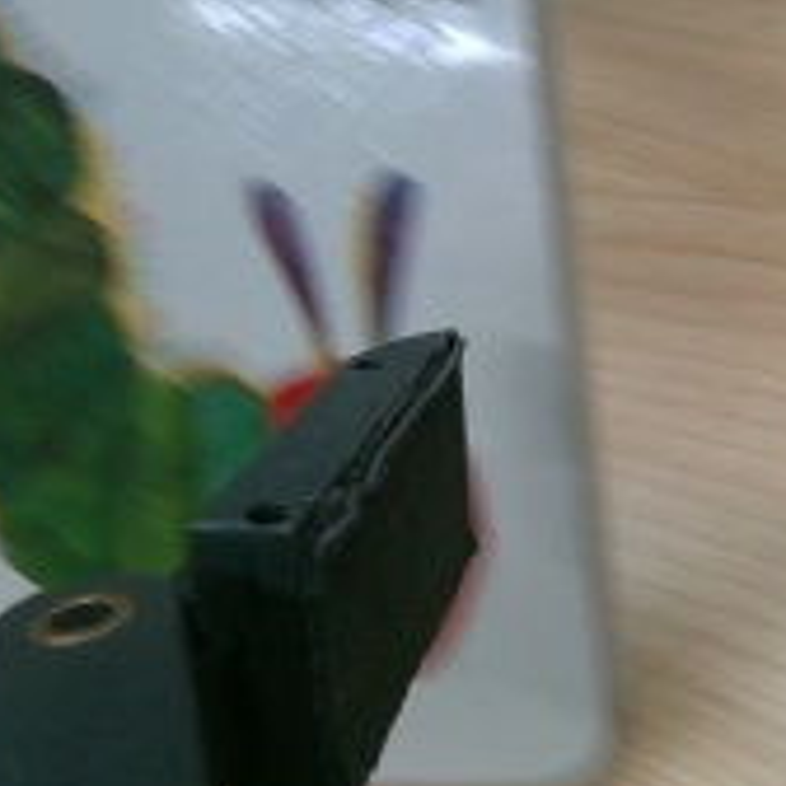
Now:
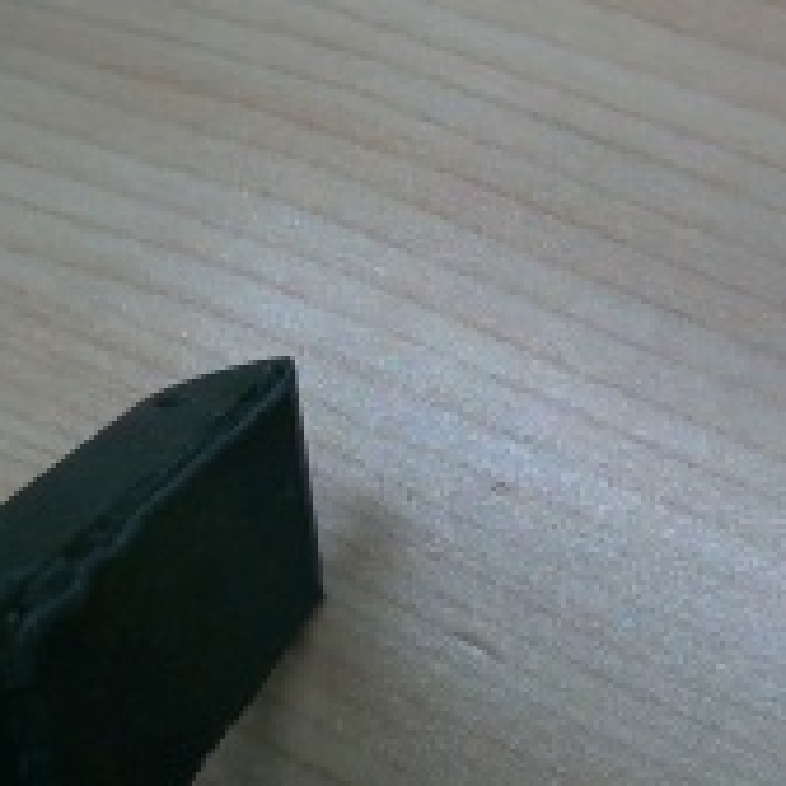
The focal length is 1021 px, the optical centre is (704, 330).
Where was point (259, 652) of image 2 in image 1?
on the gripper
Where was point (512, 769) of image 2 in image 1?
out of view
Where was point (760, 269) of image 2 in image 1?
out of view
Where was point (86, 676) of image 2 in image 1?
on the gripper
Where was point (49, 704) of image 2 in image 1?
on the gripper
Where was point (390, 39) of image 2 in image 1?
out of view
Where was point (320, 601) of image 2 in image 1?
on the gripper
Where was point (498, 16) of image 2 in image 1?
out of view
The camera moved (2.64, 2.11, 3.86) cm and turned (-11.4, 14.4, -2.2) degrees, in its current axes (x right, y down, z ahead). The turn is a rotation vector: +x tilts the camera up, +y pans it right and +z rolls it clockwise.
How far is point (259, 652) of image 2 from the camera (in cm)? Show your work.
Same point in image 1: it moves with the camera, so can't triangulate
Depth by eye ≈ 7.5 cm
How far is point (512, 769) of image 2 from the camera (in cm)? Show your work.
Same point in image 1: out of view, so can't triangulate
Depth by eye ≈ 8.9 cm
